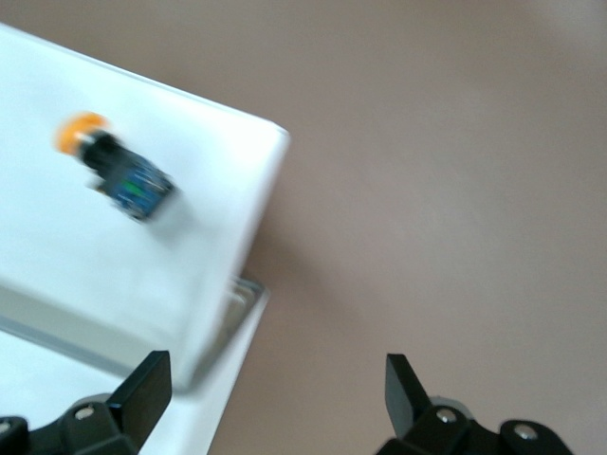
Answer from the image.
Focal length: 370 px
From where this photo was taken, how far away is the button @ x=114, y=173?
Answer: It's 10 inches away.
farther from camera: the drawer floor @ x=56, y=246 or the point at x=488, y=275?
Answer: The point at x=488, y=275 is farther.
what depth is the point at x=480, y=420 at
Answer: Around 19 inches.
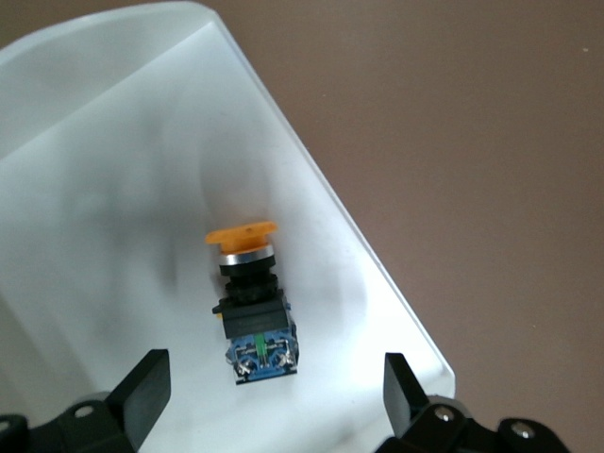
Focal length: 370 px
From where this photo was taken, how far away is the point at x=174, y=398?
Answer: It's 8 inches away.
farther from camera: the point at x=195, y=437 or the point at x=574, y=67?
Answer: The point at x=574, y=67 is farther.
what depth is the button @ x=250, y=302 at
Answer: Around 7 inches.
